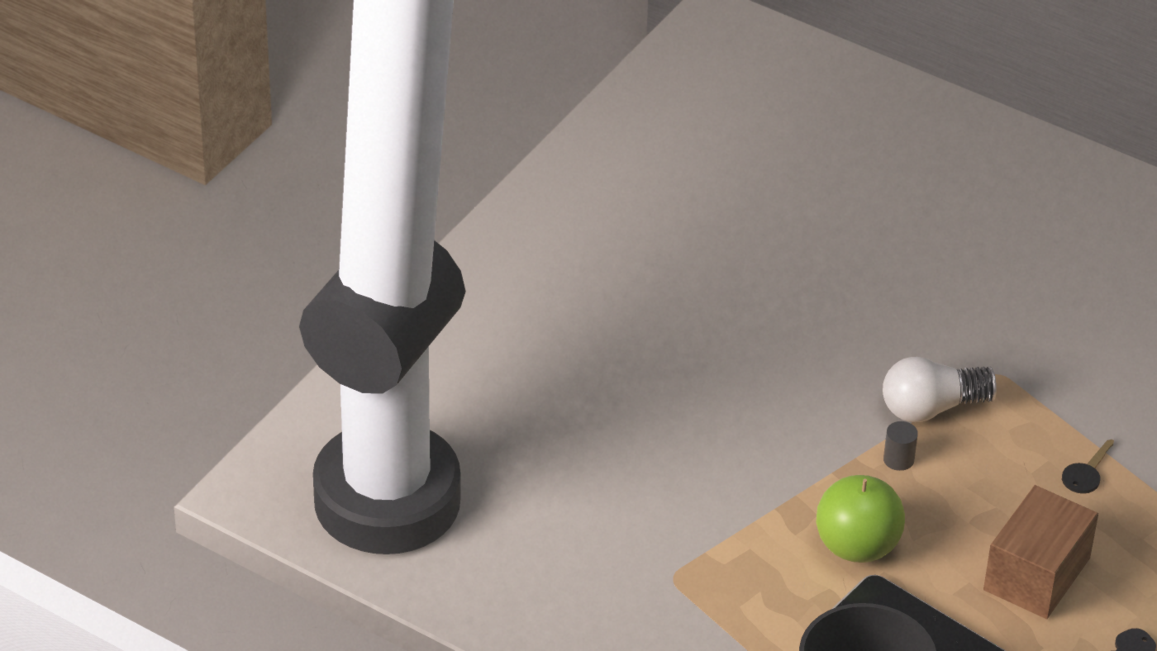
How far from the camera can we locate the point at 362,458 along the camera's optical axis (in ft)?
7.506

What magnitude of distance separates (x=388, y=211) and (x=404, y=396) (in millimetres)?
170

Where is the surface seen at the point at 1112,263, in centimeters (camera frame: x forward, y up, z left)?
(254.6, 4.6, -39.6)

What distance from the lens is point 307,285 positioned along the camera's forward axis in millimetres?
3650

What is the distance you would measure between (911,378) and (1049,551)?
0.182 m

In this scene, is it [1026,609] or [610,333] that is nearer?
[1026,609]

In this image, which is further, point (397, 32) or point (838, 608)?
point (838, 608)

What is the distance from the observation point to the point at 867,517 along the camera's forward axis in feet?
7.504

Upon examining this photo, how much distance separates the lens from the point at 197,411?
138.25 inches

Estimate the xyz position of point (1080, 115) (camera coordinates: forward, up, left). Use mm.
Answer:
(3560, 218, -520)

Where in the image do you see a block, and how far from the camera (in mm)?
(1040, 551), 2273 mm

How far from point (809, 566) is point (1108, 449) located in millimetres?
243

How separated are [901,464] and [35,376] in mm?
1400

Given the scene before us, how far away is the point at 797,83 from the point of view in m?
2.687

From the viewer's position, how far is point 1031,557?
226.9 centimetres

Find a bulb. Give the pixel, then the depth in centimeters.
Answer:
(934, 387), 239.3 centimeters

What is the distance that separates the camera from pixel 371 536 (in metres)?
2.305

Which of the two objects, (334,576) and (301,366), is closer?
(334,576)

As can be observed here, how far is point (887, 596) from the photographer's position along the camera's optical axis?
7.522ft
